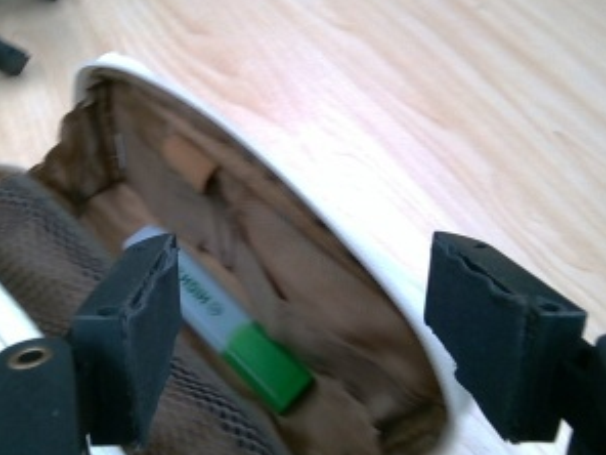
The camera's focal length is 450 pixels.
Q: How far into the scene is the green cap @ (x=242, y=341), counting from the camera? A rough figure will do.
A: The camera is 21 centimeters from the green cap @ (x=242, y=341).
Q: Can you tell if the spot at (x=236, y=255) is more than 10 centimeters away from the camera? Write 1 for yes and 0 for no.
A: 1
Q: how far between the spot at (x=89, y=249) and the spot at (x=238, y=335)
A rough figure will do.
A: About 8 centimeters.
